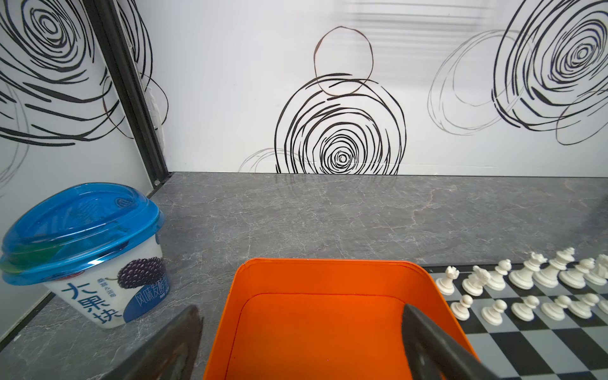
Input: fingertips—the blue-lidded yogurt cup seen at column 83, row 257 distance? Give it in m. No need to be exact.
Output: about 0.17 metres
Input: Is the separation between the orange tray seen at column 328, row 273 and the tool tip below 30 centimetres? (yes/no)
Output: yes
